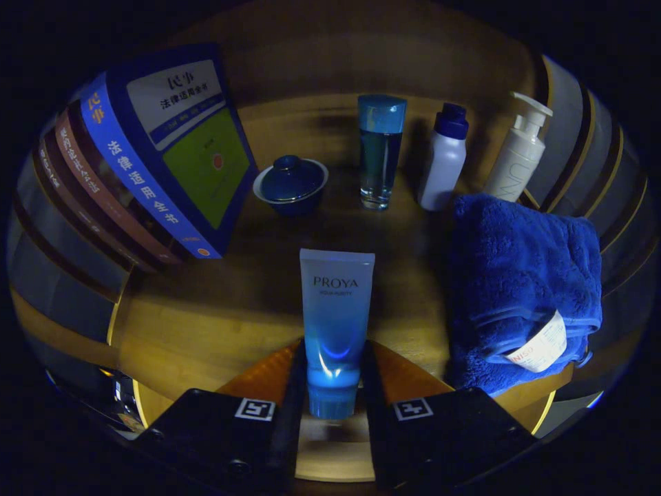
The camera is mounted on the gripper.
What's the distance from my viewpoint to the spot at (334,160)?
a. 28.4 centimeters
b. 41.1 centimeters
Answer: a.
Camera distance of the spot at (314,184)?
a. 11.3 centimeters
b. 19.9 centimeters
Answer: b.
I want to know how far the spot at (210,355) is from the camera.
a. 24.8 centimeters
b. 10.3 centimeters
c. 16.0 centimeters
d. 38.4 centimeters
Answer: c.
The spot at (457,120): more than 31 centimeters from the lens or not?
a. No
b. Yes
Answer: a.
